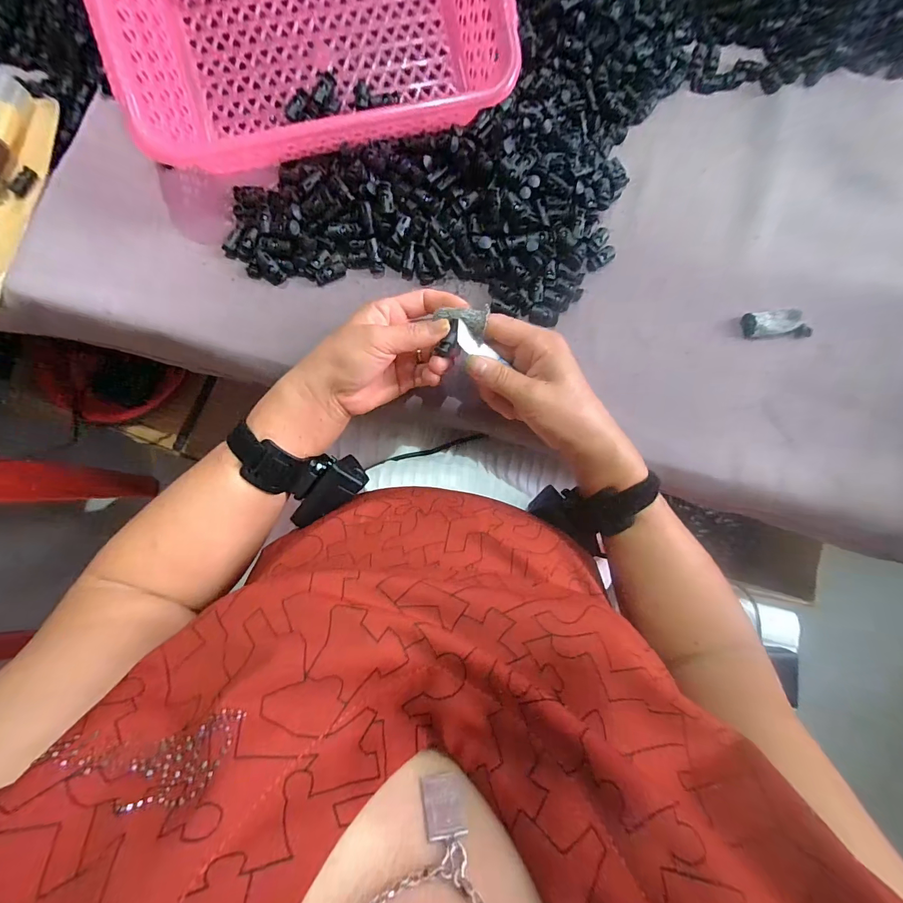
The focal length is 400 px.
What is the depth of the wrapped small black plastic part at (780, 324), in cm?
39.6
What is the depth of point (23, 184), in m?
0.372
